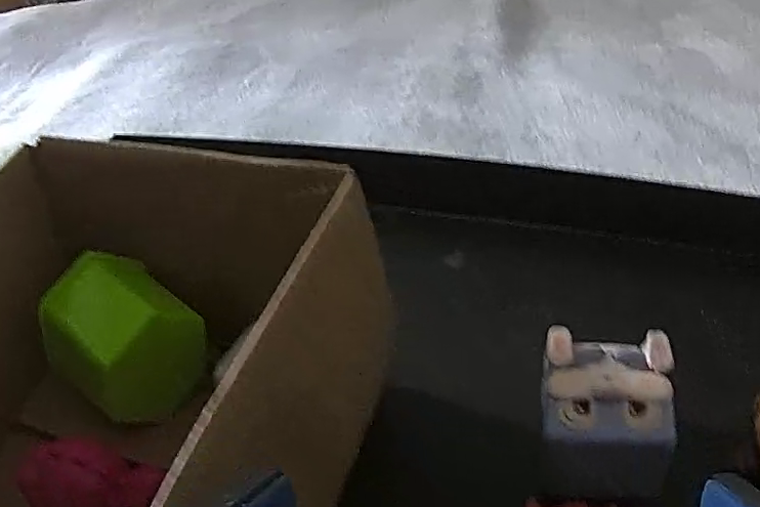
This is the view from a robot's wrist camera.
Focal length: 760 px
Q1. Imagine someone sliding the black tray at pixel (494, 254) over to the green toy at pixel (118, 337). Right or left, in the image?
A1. Left.

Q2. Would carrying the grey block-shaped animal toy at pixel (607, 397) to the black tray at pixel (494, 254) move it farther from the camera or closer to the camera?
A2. Farther.

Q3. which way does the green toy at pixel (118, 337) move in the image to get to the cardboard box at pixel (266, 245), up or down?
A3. Up.

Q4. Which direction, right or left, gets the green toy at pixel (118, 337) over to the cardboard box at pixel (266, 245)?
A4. Right.

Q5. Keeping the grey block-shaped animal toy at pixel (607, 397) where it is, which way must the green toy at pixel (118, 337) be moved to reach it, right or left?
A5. Right.

